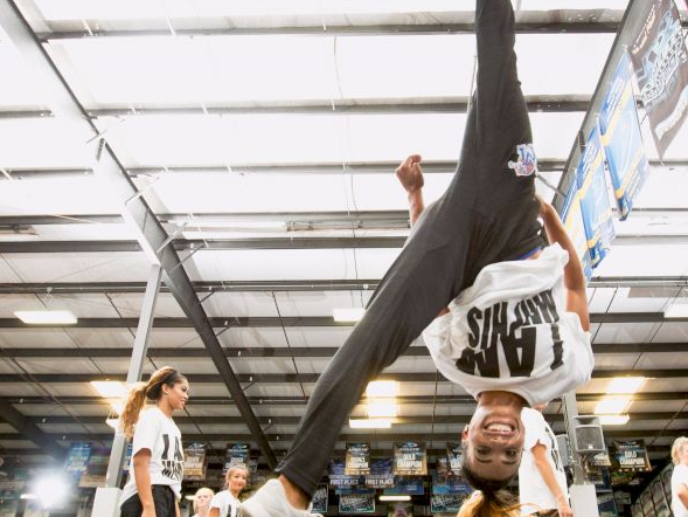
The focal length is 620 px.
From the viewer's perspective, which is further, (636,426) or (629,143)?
(636,426)

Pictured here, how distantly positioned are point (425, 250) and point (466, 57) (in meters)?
5.38

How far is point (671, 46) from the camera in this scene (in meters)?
4.31

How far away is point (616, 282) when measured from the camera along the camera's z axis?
967 centimetres

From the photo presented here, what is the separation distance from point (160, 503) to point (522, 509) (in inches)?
97.2

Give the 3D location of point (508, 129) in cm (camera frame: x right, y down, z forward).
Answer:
(51, -40, 189)

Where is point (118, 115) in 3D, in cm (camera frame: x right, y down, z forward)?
(-264, -169, 770)

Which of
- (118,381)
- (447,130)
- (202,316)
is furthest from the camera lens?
(118,381)

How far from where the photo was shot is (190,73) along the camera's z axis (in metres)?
7.07

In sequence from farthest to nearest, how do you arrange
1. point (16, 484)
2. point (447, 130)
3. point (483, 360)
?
1. point (16, 484)
2. point (447, 130)
3. point (483, 360)

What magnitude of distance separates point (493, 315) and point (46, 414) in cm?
1681

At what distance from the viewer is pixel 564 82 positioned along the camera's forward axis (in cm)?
681

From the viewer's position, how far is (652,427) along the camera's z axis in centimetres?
1514

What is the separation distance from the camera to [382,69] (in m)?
6.80

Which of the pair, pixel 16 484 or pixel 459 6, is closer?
pixel 459 6

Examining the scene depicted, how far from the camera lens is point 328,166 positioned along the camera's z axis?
813 centimetres

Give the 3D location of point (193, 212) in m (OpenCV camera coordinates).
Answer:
(-2.14, -0.66, 9.24)

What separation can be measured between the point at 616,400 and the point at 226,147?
1067 cm

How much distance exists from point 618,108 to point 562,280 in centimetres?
384

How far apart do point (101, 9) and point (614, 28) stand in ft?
16.8

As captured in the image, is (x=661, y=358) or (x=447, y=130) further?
(x=661, y=358)

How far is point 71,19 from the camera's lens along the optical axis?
21.8 feet

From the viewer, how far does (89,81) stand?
23.9 ft
